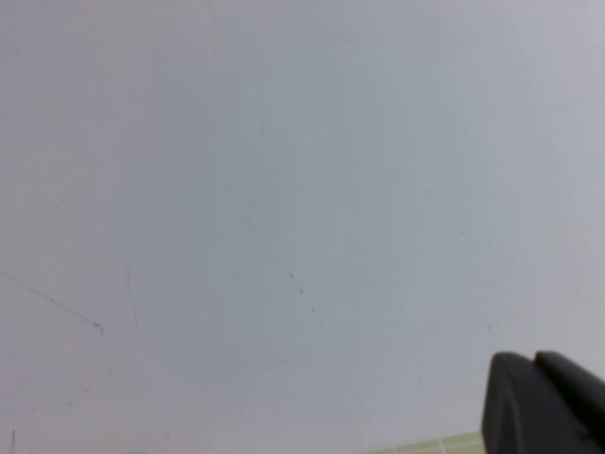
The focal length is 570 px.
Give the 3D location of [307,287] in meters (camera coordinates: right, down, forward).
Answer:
(0.007, 0.048, 0.577)

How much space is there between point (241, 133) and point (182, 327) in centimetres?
20.3

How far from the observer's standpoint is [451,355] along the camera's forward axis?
1.989 feet

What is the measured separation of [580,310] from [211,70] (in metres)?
0.444

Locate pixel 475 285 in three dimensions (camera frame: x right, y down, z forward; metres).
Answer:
(0.178, 0.047, 0.588)

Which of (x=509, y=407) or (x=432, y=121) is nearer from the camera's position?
(x=509, y=407)

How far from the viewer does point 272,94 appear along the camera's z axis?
0.530 m

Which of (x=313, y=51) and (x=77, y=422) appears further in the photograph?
(x=77, y=422)

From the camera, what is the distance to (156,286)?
0.568m

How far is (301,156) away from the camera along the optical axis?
0.547 metres

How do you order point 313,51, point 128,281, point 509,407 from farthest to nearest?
point 128,281 > point 313,51 > point 509,407

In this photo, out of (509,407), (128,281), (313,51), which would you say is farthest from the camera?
(128,281)

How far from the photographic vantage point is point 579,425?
0.290 feet

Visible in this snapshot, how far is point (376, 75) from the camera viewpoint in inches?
20.92

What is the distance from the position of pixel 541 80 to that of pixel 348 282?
26.4cm

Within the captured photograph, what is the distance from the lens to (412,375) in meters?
0.608

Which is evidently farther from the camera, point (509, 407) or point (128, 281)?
point (128, 281)

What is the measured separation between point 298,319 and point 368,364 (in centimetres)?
9.0

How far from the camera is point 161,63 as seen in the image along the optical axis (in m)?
0.518

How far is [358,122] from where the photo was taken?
1.778 feet

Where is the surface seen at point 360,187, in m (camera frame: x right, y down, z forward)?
(0.058, -0.050, 0.558)

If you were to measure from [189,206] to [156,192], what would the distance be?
0.033 metres

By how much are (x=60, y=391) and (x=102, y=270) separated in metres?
0.136
